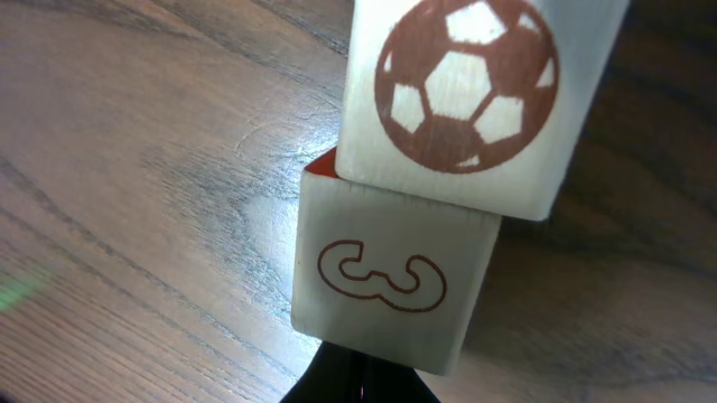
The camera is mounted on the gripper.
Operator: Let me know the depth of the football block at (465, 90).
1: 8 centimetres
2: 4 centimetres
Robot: 2
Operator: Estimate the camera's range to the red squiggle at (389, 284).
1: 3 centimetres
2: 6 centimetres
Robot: 2
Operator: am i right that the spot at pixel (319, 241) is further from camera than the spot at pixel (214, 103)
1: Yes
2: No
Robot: 2
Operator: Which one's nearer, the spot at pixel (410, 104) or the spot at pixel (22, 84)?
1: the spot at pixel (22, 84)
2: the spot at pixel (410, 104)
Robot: 2
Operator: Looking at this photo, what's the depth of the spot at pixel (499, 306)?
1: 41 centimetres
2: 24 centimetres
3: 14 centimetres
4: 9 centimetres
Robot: 4
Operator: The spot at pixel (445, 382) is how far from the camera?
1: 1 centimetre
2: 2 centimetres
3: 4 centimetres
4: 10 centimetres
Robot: 4
